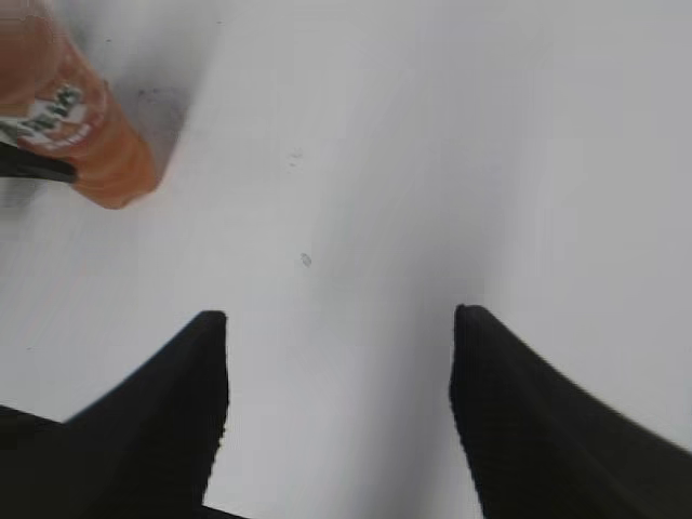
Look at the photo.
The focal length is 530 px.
<question>Distance of the bottle at pixel x=76, y=125 relative to the spot at x=106, y=114, in centimetres?</question>
<answer>2.5 cm.</answer>
<question>Between the bottle at pixel x=76, y=125 and the spot at x=20, y=90, which is further from where the shot was taken?</question>
<answer>The bottle at pixel x=76, y=125.</answer>
<question>What's the z-distance of the spot at x=588, y=125 from the camera, in centimetres?</question>
<answer>44.6 cm.</answer>
<question>Can you tell how far the spot at x=549, y=202 is from the camera, in centimetres?</question>
<answer>43.3 cm.</answer>
<question>I'd like the distance from the camera to the spot at x=106, y=114. Give it in centimetres.</question>
<answer>31.5 cm.</answer>
<question>Which one is more in the foreground, the spot at x=300, y=300 or the spot at x=540, y=398?</question>
<answer>The spot at x=540, y=398.</answer>
<question>Tell me how far into the scene the spot at x=108, y=439 sits, measured from the camera. Give it in centimetres.</question>
<answer>7.2 cm.</answer>
